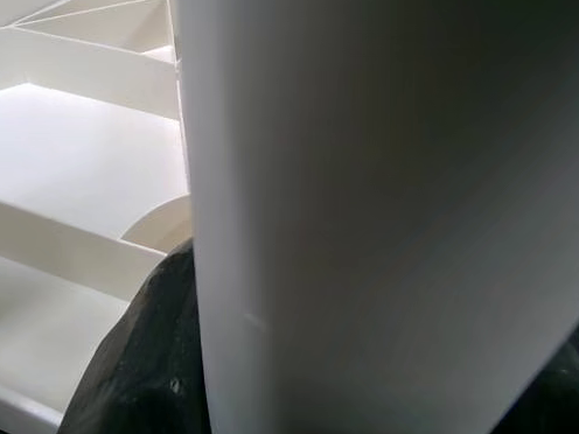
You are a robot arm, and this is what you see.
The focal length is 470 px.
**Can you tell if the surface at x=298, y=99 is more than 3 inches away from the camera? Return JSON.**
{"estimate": false}

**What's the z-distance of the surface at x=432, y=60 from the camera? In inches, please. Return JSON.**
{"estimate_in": 1.8}

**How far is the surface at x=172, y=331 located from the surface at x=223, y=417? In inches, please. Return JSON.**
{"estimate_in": 0.5}

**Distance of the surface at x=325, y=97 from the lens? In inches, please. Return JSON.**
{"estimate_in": 1.9}

